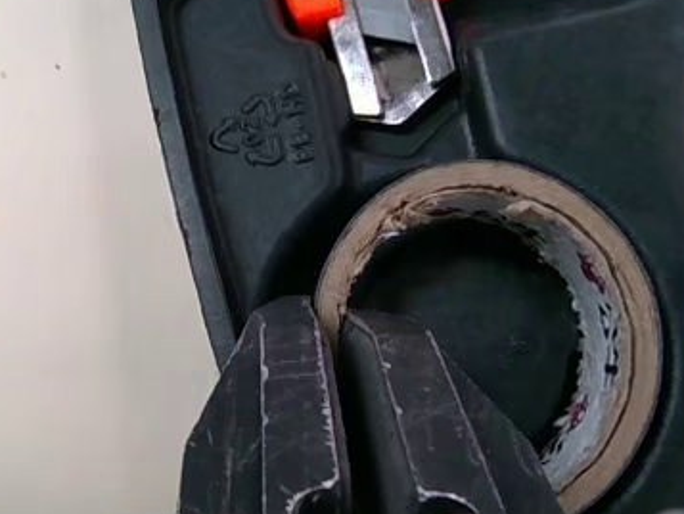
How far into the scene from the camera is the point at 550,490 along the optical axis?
6.8cm

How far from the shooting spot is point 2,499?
0.407 ft

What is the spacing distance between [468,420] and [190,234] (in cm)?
4.7

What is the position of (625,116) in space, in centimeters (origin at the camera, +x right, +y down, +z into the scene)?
(4.0, -2.0, 11.2)

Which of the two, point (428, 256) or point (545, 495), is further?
point (428, 256)

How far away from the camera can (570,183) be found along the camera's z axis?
0.356 feet

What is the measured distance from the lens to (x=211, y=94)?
114mm

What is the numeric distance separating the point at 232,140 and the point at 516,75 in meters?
0.042

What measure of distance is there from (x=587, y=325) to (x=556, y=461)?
0.021 meters

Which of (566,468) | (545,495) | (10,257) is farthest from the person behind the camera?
(10,257)

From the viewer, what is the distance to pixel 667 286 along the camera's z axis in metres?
0.105

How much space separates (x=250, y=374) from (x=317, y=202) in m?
0.033

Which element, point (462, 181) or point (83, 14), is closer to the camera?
point (462, 181)

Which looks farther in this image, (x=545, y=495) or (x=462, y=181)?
(x=462, y=181)

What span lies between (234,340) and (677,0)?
0.080 m

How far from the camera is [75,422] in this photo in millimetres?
127

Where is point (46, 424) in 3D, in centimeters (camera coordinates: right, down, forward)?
(-5.2, 2.9, 12.7)

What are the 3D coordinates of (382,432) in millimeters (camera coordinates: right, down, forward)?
(4, 16, 71)

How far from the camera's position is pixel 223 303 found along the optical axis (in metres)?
0.100

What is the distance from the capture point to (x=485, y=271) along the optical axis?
12.0cm

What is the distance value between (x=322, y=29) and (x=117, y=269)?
0.054 metres

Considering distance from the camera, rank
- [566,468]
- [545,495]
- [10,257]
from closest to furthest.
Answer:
[545,495] → [566,468] → [10,257]

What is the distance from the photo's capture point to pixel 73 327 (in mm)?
130
